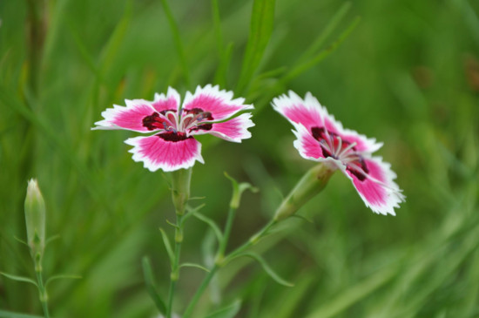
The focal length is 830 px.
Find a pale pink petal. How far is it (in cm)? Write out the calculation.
Location: (165, 152)
Edges: (130, 150), (202, 157)
Span in the image = sqrt((202 - 130)^2 + (157 - 150)^2) = 72 px
Physical span: about 1.4 cm
Distance = focal length * physical span / span in the image = 830 * 1.4 / 72 = 16.1 cm
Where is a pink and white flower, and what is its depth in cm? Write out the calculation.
Location: (178, 125)
Edges: (92, 128), (251, 114)
Span in the image = sqrt((251 - 92)^2 + (128 - 114)^2) = 160 px
Physical span: about 3.3 cm
Distance = focal length * physical span / span in the image = 830 * 3.3 / 160 = 17.1 cm
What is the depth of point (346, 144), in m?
0.197
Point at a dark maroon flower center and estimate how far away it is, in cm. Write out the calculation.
Location: (178, 122)
Edges: (143, 124), (212, 119)
Span in the image = sqrt((212 - 143)^2 + (124 - 119)^2) = 69 px
Physical span: about 1.5 cm
Distance = focal length * physical span / span in the image = 830 * 1.5 / 69 = 18.0 cm
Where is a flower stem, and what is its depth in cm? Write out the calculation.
Location: (180, 208)
Edges: (170, 316), (182, 170)
Span in the image = sqrt((182 - 170)^2 + (316 - 170)^2) = 146 px
Physical span: about 3.0 cm
Distance = focal length * physical span / span in the image = 830 * 3.0 / 146 = 17.1 cm
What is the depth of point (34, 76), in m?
0.213
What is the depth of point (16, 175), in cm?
21.5
